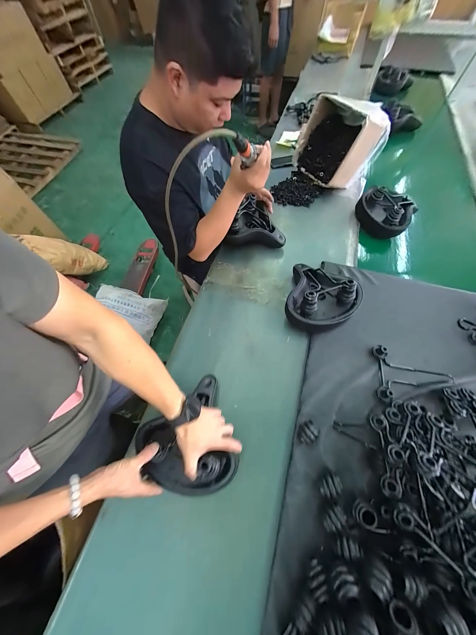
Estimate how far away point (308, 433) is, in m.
0.503
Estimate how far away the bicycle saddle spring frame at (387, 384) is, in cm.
57.9
